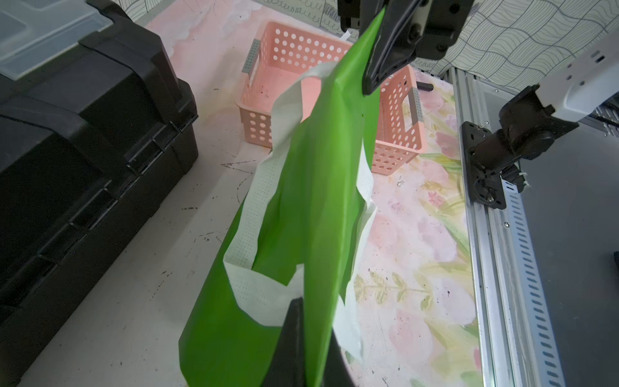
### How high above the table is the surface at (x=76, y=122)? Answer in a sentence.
It's 16.5 cm up.

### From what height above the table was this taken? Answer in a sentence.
The camera is at 31.1 cm.

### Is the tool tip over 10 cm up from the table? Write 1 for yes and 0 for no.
1

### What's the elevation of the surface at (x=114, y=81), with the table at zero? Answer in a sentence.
Its height is 16.7 cm.

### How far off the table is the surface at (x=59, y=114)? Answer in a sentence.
It's 17.0 cm up.

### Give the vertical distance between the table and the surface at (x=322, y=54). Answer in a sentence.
Its height is 5.5 cm.

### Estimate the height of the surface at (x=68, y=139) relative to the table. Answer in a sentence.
Its height is 16.2 cm.

